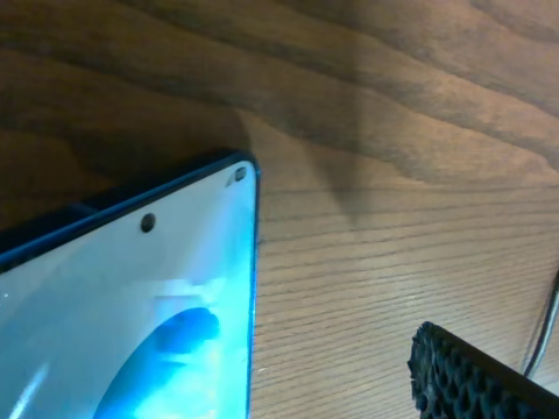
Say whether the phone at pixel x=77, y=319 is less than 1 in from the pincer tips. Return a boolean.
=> False
